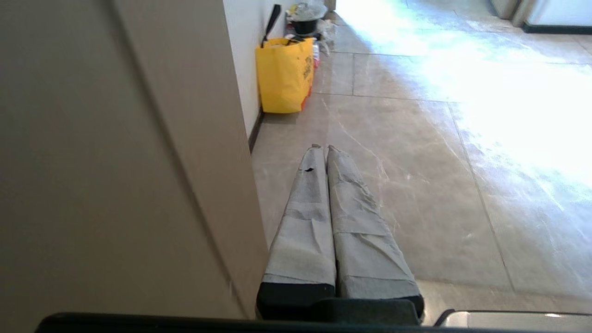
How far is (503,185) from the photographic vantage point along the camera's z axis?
970 mm

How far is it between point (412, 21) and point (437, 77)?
720 millimetres

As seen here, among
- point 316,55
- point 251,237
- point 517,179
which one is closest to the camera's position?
point 251,237

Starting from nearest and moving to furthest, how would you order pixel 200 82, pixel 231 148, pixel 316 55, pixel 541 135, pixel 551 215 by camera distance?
1. pixel 200 82
2. pixel 231 148
3. pixel 551 215
4. pixel 541 135
5. pixel 316 55

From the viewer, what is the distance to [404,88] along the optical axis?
1373 millimetres

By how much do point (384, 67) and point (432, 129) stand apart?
19.81 inches

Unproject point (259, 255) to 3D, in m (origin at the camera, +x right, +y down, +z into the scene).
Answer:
(-0.073, 0.174, 0.625)

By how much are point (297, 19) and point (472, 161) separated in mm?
1064

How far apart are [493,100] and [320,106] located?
2.500 feet

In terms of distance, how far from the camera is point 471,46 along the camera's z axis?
65.49 inches

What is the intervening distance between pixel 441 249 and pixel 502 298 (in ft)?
0.553

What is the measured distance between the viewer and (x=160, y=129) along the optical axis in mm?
250

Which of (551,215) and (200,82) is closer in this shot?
(200,82)

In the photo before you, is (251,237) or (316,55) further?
(316,55)

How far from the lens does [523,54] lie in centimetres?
158.4

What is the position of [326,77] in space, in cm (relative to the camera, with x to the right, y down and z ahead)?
(15.2, -45.6, 145.8)

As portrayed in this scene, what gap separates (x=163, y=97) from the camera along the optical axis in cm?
23.7

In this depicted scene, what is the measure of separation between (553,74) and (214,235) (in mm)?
1809

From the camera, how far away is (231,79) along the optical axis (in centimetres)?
38.7

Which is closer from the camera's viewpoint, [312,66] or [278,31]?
[312,66]

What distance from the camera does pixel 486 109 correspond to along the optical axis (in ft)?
4.121

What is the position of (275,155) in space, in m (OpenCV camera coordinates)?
(-0.071, -0.056, 1.086)

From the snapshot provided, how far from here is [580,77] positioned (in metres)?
1.416
